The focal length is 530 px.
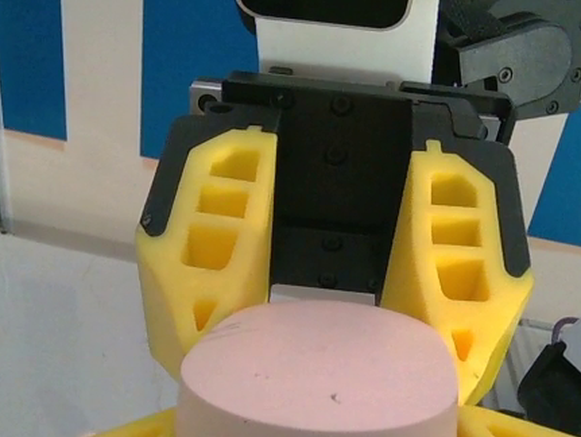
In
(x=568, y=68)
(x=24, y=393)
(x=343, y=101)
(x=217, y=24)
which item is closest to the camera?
(x=343, y=101)

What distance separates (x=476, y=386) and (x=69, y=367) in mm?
528

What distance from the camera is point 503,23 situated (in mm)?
211

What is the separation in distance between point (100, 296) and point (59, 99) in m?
0.293

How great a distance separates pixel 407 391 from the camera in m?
0.069

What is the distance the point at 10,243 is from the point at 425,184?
2.479 feet

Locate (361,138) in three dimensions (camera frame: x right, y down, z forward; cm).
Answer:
(2.0, -2.2, 14.8)

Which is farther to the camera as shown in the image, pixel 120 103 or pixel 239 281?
pixel 120 103

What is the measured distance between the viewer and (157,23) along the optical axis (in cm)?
69.2

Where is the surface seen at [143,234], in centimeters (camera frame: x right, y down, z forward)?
(-3.0, 0.3, 11.0)

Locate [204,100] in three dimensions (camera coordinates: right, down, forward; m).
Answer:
(-0.025, -0.034, 0.157)

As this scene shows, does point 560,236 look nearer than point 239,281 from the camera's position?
No

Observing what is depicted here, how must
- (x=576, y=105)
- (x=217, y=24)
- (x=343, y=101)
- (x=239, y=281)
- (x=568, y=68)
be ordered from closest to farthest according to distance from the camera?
1. (x=239, y=281)
2. (x=343, y=101)
3. (x=568, y=68)
4. (x=576, y=105)
5. (x=217, y=24)

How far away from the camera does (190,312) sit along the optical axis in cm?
9.9

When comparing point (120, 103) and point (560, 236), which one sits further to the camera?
point (120, 103)

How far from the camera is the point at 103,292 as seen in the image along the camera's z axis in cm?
67.1

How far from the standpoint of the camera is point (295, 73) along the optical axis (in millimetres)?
163

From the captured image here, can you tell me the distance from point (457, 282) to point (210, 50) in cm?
63.7

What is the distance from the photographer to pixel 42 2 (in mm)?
712

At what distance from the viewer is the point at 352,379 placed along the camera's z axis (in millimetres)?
71

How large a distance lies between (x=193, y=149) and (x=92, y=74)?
0.682 m

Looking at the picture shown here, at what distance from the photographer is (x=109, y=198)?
802 millimetres

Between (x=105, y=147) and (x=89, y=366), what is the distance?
0.343m
